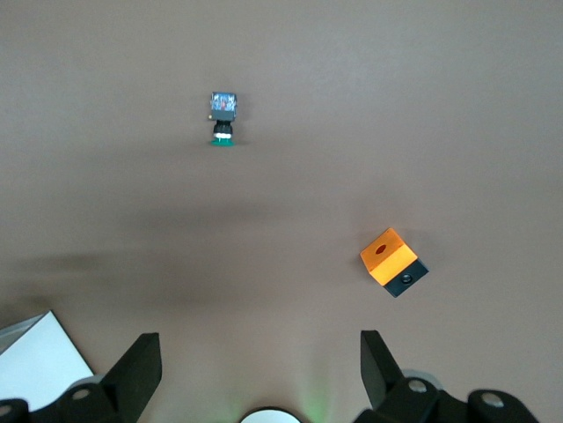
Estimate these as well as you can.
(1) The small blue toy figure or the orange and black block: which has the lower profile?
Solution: It's the small blue toy figure.
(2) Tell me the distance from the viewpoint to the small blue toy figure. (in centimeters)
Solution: Around 50.5 centimetres.
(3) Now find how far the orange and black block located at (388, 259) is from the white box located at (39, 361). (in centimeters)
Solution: roughly 60.8 centimetres
